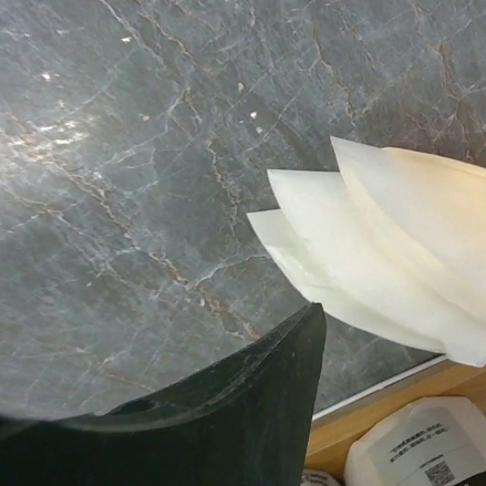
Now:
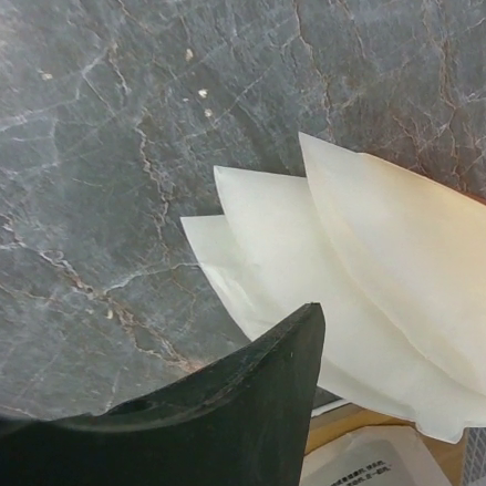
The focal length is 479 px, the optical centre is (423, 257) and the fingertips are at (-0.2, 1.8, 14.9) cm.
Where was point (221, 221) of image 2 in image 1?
[278, 214]
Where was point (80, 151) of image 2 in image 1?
[171, 171]
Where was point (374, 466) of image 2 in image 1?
[434, 428]
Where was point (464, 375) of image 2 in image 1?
out of view
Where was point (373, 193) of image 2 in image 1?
[398, 180]
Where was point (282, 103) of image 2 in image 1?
[315, 115]
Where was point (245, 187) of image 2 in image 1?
[293, 185]
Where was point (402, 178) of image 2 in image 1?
[422, 166]
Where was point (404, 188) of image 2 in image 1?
[425, 174]
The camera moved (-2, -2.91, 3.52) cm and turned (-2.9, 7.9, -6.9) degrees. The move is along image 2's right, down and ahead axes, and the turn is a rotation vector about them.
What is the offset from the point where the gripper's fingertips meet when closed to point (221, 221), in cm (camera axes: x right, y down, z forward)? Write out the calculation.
In image 1: (278, 214)
Lens distortion: small
With the camera's turn undone = (278, 214) rotated by (2.9, -7.9, 6.9) degrees = (209, 164)
Shift in y = 164 - 221 = -57 px
Pixels from centre = 164 - 257 = -93 px
Depth = (focal length * move down - pixels from centre * move ahead) / shift = (479 * (-2.91) - (-93) * 3.52) / (-57) = (-1393.89 - (-327.36)) / (-57) = -1066.53 / (-57) = 18.7 cm
Right of the camera = (x - centre x) * depth / focal length = (221 - 423) * 18.7 / 479 = -7.9 cm
Down from the camera = (y - centre y) * depth / focal length = (221 - 257) * 18.7 / 479 = -1.4 cm
Offset = (right, down, depth) - fingertips = (-7.9, -1.4, 18.7) - (-0.2, 1.8, 14.9) = (-7.7, -3.2, 3.8) cm
Between the fingers? no
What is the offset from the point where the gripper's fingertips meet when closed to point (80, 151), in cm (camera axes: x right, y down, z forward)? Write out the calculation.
In image 1: (171, 171)
Lens distortion: small
With the camera's turn undone = (171, 171) rotated by (2.9, -7.9, 6.9) degrees = (91, 100)
Shift in y = 100 - 151 = -51 px
Pixels from centre = 100 - 257 = -157 px
Depth = (focal length * move down - pixels from centre * move ahead) / shift = (479 * (-2.91) - (-157) * 3.52) / (-51) = (-1393.89 - (-552.64)) / (-51) = -841.25 / (-51) = 16.5 cm
Right of the camera ≈ -12.0 cm
Down from the camera ≈ -3.7 cm
Offset = (right, down, depth) - fingertips = (-12.0, -3.7, 16.5) - (-0.2, 1.8, 14.9) = (-11.8, -5.5, 1.6) cm
Between the fingers? no
